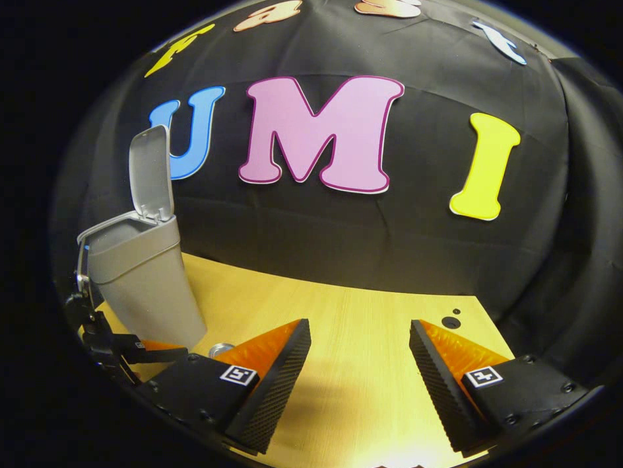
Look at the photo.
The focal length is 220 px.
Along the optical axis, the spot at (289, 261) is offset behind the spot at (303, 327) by 427 mm.
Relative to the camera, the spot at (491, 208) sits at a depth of 344 mm.
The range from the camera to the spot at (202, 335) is 364 mm.
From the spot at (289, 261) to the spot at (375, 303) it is 263 mm.
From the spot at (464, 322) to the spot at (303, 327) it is 501 mm.
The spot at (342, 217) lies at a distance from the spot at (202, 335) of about 439 mm.
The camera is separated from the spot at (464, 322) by 383 mm.
